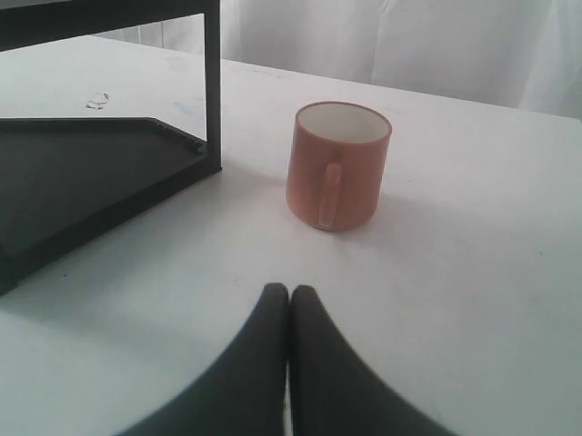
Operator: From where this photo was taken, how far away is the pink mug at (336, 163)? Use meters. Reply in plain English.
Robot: The camera sees the pink mug at (336, 163) at a depth of 0.350 m.
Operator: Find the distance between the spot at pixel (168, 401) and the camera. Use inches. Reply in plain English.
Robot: The distance from the camera to the spot at pixel (168, 401) is 10.2 in.
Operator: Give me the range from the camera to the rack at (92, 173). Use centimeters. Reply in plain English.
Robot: The estimated depth of the rack at (92, 173) from the camera is 42.3 cm.
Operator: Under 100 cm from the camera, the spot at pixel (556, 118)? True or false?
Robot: True.
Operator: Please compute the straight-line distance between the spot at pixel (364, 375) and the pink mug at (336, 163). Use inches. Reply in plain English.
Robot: The Euclidean distance from the spot at pixel (364, 375) to the pink mug at (336, 163) measures 11.0 in.
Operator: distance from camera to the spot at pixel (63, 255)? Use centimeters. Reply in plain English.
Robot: The depth of the spot at pixel (63, 255) is 34.9 cm.
